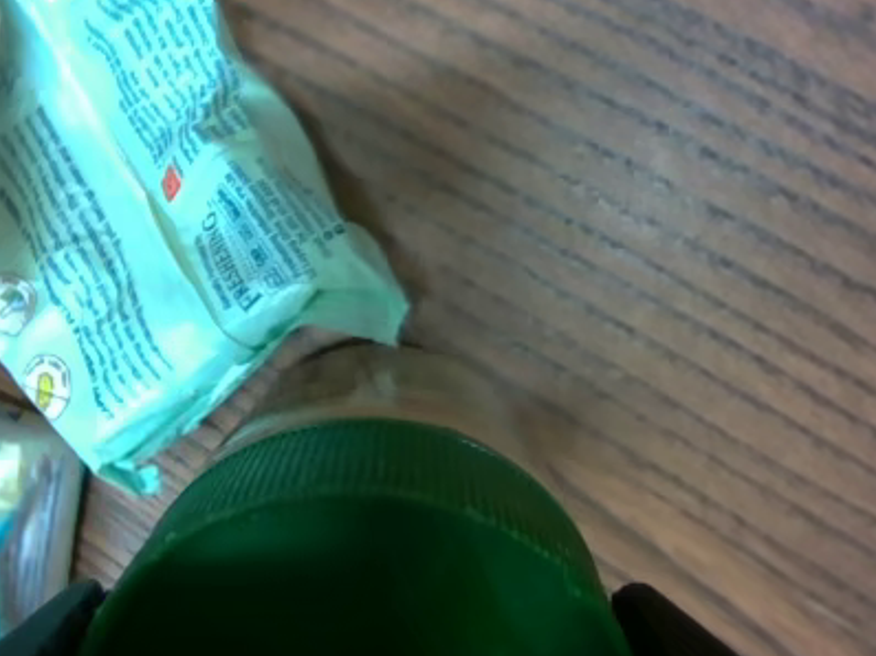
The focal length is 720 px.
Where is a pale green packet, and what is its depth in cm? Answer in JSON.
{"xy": [163, 243], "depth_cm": 12.4}
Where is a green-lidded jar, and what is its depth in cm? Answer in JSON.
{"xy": [355, 608], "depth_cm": 7.2}
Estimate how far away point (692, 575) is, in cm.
15.9
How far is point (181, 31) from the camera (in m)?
0.122
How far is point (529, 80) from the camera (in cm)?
14.2
